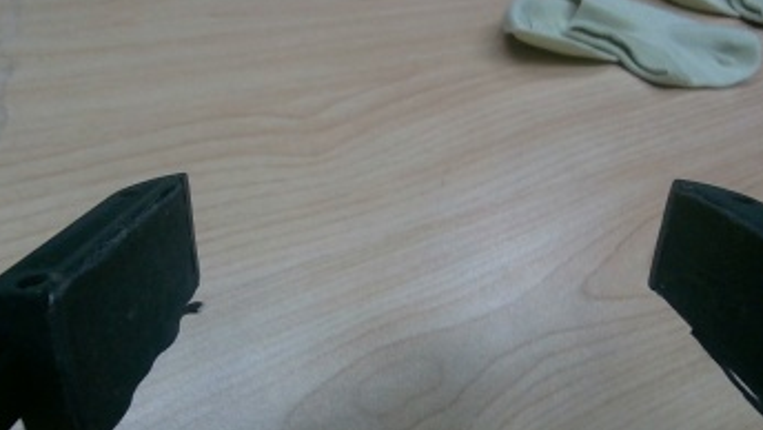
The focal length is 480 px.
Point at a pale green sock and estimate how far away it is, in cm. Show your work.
Location: (584, 23)
Edges: (513, 4), (752, 72)
Span in the image = √((752 − 513)² + (72 − 4)²) = 248 px
Physical span ≈ 13.2 cm
Distance = focal length × physical span / span in the image = 480 × 13.2 / 248 = 25.5 cm
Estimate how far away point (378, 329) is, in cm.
13.8
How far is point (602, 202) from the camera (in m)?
0.180
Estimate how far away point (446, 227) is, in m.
0.167
